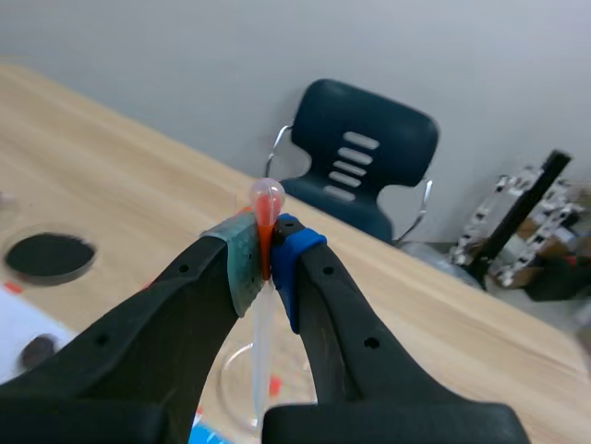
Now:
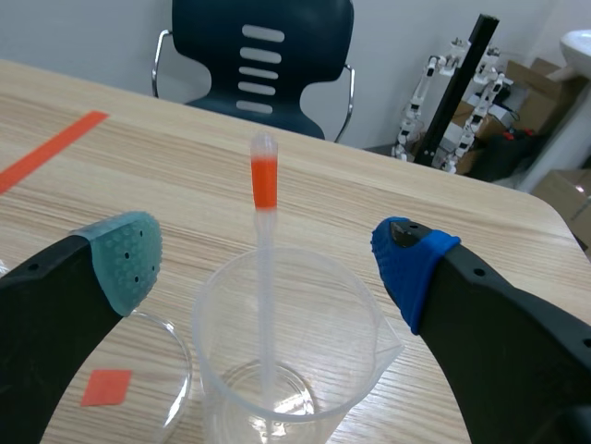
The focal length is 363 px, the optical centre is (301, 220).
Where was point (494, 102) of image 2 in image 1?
[561, 224]
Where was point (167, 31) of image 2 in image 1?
[288, 126]
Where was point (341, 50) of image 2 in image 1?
[422, 165]
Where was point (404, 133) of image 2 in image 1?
[466, 237]
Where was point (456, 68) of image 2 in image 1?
[525, 191]
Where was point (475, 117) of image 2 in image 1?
[537, 236]
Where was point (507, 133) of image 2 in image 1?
[570, 257]
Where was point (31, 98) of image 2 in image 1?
[218, 185]
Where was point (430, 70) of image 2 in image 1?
[499, 187]
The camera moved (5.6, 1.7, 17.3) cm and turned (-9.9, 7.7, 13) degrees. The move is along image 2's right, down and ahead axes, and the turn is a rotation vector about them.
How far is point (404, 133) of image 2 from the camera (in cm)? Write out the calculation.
Same point in image 1: (466, 237)
Lens distortion: small
Without the rotation = (466, 237) rotated by (9.9, -7.7, -13) degrees = (405, 144)
Shift in y = 144 − 133 = 11 px
Pixels from centre = 144 − 220 = -76 px
Depth = (focal length × move down − pixels from centre × move ahead) / shift = (363 × 1.7 − (-76) × 17.3) / 11 = (617.1 − (-1314.8)) / 11 = 1931.9 / 11 = 175.6 cm
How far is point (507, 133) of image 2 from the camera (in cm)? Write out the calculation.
Same point in image 1: (570, 257)
Lens distortion: small
Without the rotation = (570, 257) rotated by (9.9, -7.7, -13) degrees = (498, 142)
Shift in x = 498 − 507 = -9 px, too small to triangulate
Estimated depth ≈ 193.6 cm
